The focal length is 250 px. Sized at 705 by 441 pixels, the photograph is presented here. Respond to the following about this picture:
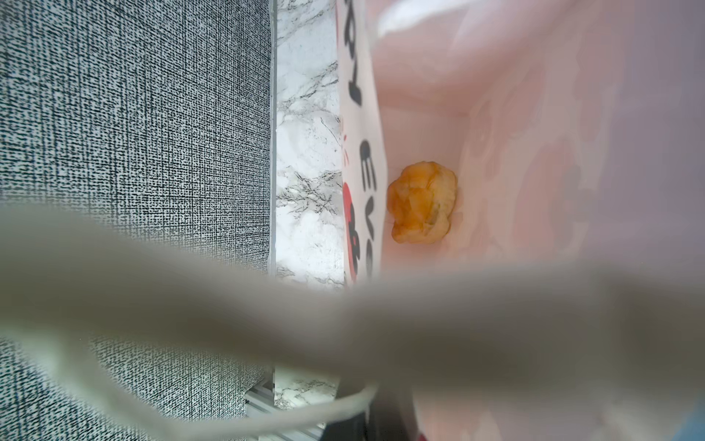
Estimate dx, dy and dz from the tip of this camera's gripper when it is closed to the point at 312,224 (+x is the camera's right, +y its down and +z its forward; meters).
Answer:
(-0.070, -0.051, 0.272)

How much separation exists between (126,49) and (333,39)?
238 mm

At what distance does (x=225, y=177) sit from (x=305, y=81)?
18.6 cm

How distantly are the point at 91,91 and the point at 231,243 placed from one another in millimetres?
231

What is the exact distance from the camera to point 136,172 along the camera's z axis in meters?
0.29

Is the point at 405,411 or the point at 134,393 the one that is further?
the point at 134,393

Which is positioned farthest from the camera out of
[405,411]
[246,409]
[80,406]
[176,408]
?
[246,409]

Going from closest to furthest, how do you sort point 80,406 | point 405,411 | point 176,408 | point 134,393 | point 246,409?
point 405,411, point 80,406, point 134,393, point 176,408, point 246,409

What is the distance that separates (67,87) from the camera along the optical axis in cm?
23.8

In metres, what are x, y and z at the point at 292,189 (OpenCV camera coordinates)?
(-0.102, -0.051, 0.376)

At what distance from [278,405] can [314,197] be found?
335mm

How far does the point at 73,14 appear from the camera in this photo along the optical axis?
9.35 inches

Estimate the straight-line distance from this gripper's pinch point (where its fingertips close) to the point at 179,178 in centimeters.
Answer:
35.8

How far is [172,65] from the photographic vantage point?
314 mm

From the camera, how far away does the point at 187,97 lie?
0.33m

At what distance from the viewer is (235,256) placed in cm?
41.8

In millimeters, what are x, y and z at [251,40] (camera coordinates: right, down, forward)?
(-180, -288, 409)

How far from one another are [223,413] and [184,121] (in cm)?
45.6

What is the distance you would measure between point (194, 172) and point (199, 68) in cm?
13.6

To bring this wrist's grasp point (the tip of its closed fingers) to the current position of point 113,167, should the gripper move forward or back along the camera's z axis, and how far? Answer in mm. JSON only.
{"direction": "forward", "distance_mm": 178}

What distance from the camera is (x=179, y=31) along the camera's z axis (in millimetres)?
317

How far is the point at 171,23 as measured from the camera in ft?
1.01

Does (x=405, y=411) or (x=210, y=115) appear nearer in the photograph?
(x=405, y=411)

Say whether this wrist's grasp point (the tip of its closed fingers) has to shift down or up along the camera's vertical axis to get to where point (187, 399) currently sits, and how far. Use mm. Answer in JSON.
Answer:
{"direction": "down", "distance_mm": 198}

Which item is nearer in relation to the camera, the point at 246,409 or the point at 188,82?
the point at 188,82

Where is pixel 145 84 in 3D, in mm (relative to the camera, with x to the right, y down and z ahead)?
(-255, -156, 291)

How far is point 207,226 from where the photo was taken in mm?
372
